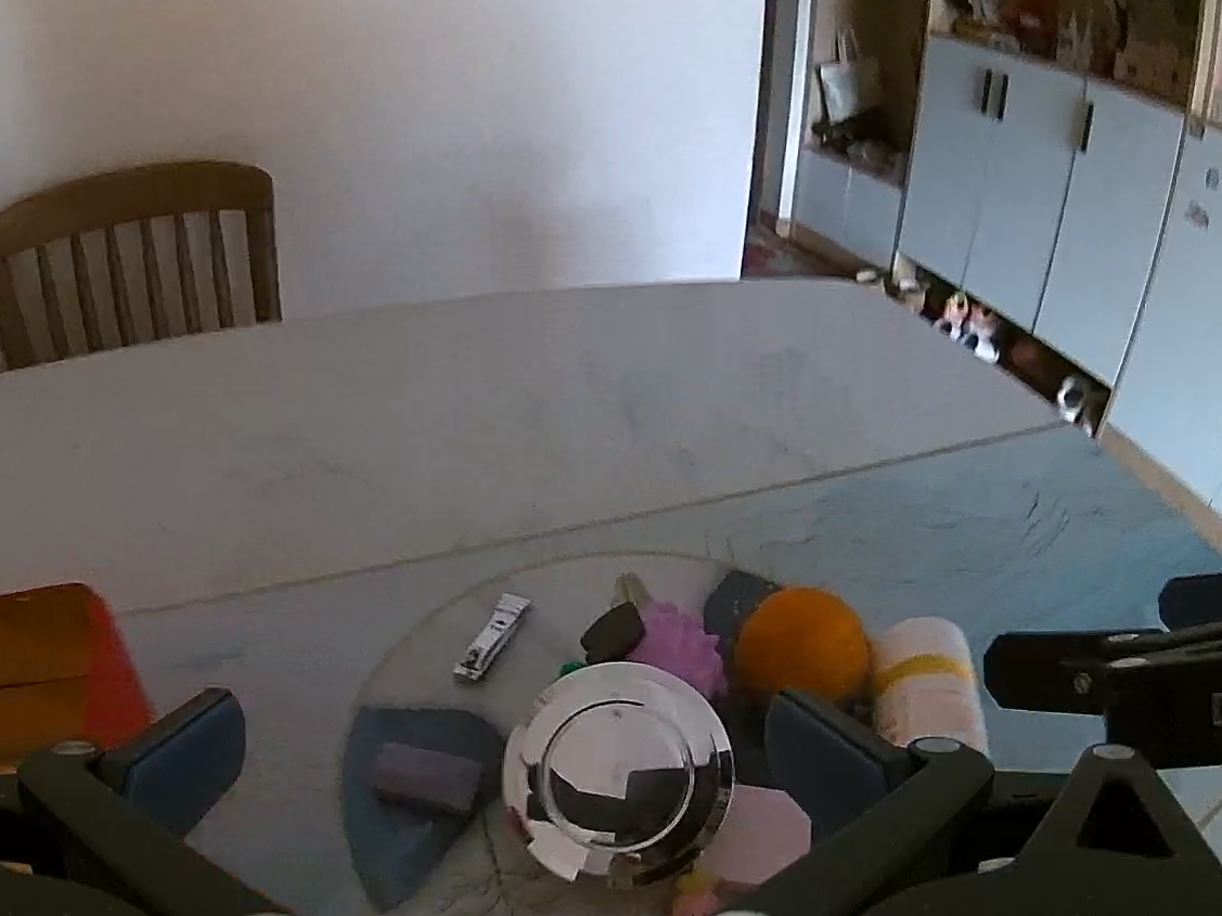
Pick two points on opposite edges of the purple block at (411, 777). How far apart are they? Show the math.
True size ≈ 3.9 cm
Edges: (373, 769), (478, 792)
Apparent size = √((478 - 373)² + (792 - 769)²) = 107 px
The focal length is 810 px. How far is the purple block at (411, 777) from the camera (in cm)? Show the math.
Distance from the camera = focal length × true size / apparent size = 810 × 3.9 / 107 = 29.5 cm
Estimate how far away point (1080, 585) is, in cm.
37.2
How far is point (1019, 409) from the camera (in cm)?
52.6
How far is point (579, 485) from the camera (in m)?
0.445
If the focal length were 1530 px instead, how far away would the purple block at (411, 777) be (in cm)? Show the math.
Distance from the camera = focal length × true size / apparent size = 1530 × 3.9 / 107 = 55.8 cm
